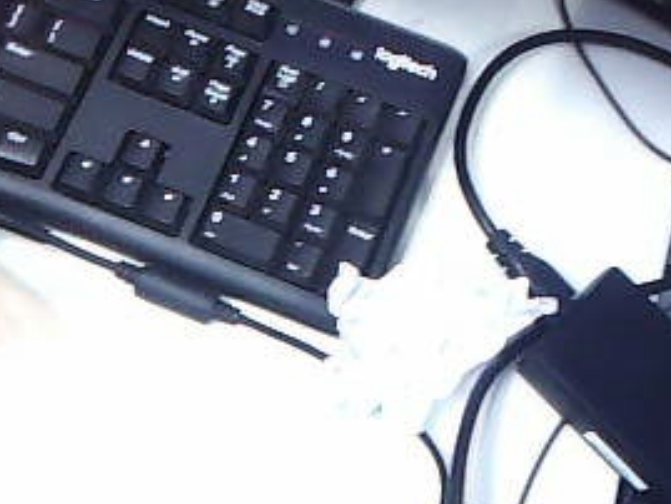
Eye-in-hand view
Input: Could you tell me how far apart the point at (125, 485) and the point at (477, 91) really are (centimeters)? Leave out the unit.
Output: 24.9
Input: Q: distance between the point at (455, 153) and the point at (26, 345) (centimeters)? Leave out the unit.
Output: 21.1
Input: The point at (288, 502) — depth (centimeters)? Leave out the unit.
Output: 46.1
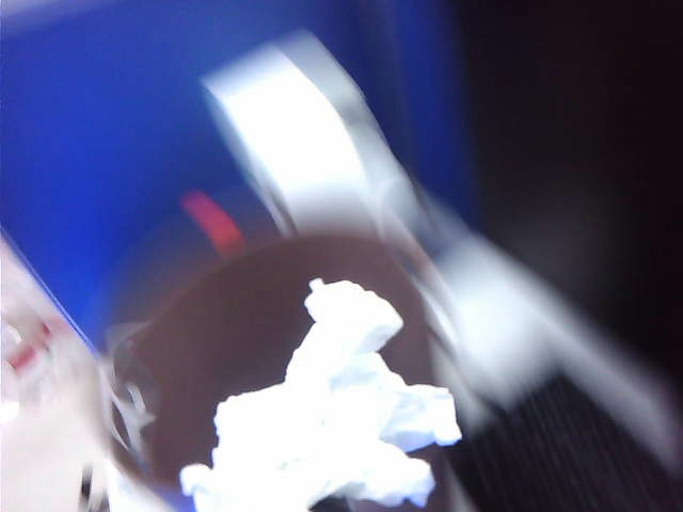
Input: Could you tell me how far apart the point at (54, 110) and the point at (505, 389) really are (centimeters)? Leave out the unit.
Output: 59.8
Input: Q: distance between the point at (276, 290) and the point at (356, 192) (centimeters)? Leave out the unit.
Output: 22.2
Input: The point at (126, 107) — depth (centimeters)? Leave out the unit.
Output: 60.7
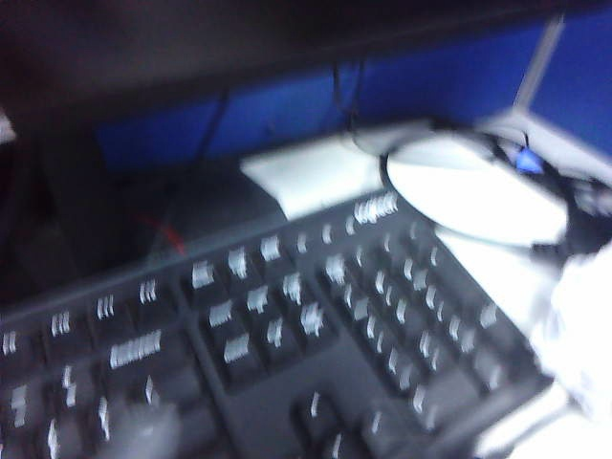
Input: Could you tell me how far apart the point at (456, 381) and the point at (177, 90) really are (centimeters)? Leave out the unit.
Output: 16.4
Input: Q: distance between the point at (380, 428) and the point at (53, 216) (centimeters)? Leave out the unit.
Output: 17.0
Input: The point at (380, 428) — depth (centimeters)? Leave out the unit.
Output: 17.7
